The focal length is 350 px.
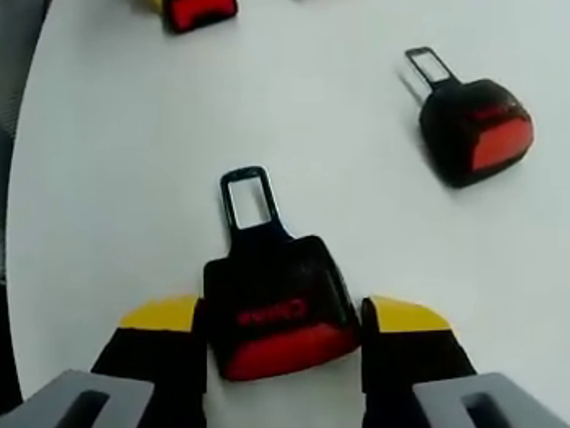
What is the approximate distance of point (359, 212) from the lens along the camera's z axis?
0.485 feet

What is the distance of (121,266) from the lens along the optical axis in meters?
0.143

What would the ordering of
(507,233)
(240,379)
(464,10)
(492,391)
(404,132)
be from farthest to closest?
1. (464,10)
2. (404,132)
3. (507,233)
4. (240,379)
5. (492,391)

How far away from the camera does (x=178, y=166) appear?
0.165 meters

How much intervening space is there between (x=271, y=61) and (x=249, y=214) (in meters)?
0.102

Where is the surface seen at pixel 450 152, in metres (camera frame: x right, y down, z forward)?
(0.076, -0.026, 0.145)

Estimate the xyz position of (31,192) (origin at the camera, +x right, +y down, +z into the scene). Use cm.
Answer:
(-14.8, -0.5, 16.3)

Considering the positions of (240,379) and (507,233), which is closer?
(240,379)

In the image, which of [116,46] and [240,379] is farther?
[116,46]

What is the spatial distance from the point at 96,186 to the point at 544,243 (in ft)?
0.744

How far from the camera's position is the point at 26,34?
292 mm

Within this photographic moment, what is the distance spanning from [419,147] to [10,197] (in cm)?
23.5

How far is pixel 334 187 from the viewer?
0.505 feet

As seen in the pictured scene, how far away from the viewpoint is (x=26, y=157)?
175 mm

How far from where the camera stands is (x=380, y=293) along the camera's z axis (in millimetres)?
132

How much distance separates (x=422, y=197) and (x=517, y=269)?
2.26 inches

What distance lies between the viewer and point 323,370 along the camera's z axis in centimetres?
12.1

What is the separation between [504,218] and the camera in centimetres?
13.9

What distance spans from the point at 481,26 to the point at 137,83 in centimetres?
25.2

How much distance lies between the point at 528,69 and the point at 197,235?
0.767 feet

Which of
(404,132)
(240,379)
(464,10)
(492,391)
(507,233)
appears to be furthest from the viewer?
(464,10)

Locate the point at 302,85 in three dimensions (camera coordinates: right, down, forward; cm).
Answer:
(1.0, -7.1, 18.3)
